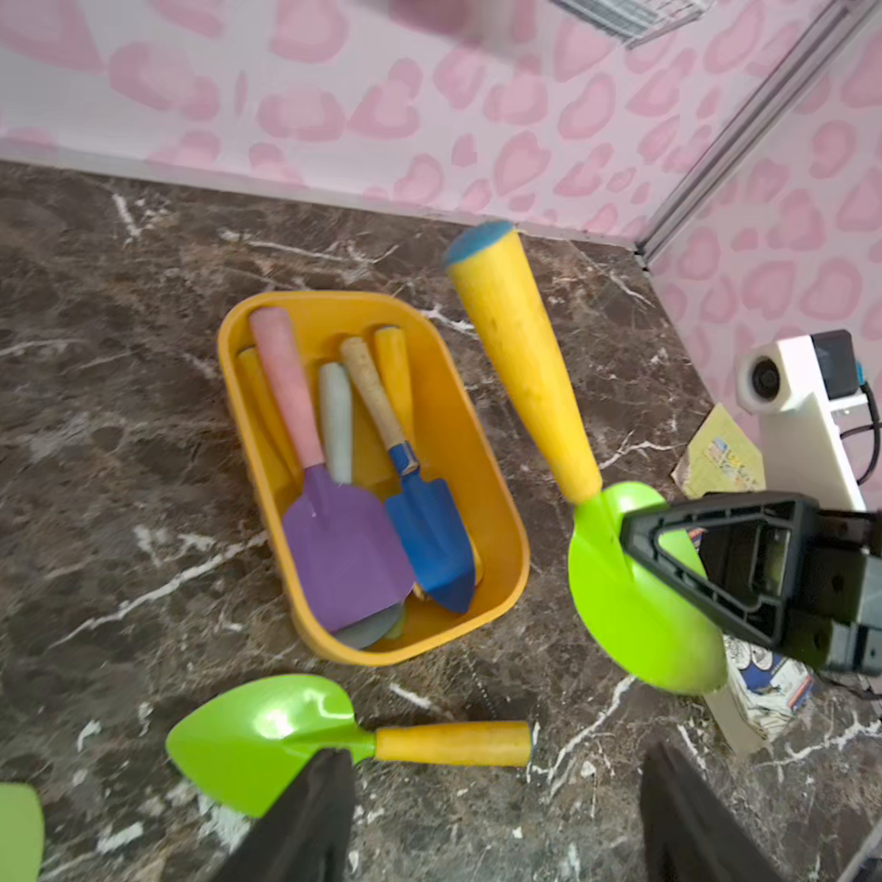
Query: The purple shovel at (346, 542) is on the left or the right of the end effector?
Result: left
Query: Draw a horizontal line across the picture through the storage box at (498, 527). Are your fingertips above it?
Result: no
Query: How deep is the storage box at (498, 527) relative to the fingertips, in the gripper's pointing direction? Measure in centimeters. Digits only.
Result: 27.3
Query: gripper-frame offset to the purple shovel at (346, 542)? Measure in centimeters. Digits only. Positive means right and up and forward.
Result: [-9.9, -10.9, 23.3]
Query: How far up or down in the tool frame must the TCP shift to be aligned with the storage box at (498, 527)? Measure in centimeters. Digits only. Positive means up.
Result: -12.4
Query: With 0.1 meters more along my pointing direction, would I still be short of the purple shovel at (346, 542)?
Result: yes
